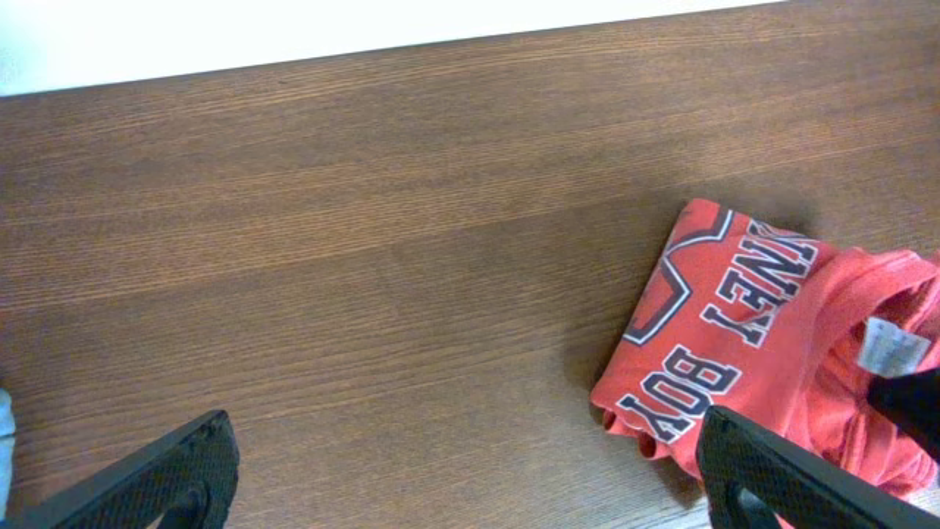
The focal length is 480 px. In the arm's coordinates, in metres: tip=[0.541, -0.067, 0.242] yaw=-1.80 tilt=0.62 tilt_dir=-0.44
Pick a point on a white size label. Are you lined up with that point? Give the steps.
White size label: pixel (892, 351)
Where the gripper would land, going straight down: (418, 365)
Offset right in the image ~ 0.278 m
Offset up in the image ~ 0.013 m
Image right, in the arm's axes = (cos(yaw), sin(yaw)) = (cos(-1.80), sin(-1.80)) = (-0.227, -0.974)
Image up, in the arm's axes = (-sin(yaw), cos(yaw)) = (0.974, -0.227)
Move = offset right * image right + offset up * image up = 0.278 * (-0.227, -0.974) + 0.013 * (0.974, -0.227) = (-0.050, -0.274) m
Target = tip + move = (0.541, -0.067) + (-0.050, -0.274) = (0.491, -0.341) m
Length of the move = sqrt((-0.050)**2 + (-0.274)**2) = 0.279 m
Lined up (within 0.02 m)? 0.279 >= 0.02, so no
